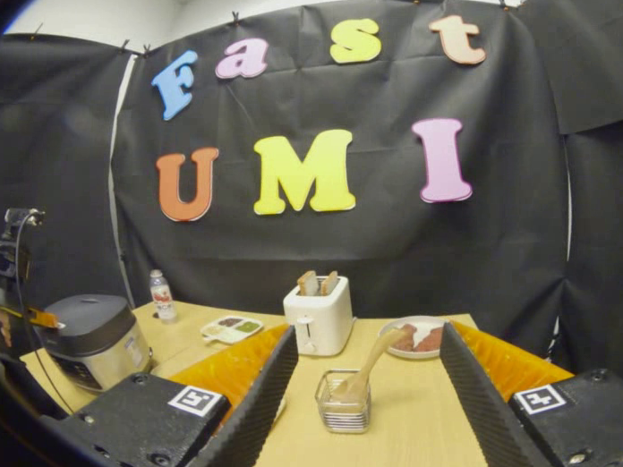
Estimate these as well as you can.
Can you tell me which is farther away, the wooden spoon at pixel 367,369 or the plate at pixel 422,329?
plate
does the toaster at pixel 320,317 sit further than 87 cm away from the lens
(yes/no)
no
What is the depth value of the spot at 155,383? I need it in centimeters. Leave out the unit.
8.0
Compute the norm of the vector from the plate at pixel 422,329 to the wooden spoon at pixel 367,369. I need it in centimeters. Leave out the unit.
34.5
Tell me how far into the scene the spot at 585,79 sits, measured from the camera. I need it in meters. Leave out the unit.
0.437
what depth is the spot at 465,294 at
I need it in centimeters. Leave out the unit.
82.9
